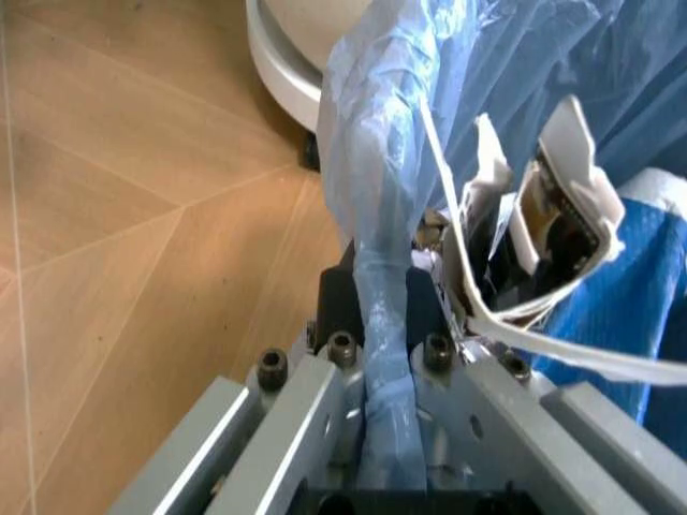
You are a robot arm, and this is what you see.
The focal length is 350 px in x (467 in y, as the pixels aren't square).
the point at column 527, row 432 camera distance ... 6.4 cm
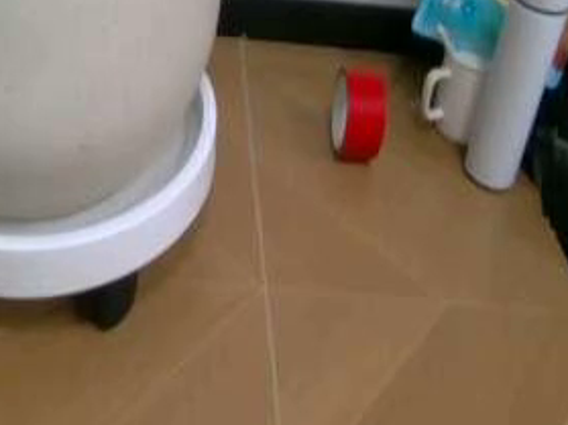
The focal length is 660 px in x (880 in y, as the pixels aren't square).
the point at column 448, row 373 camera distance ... 70.9 cm
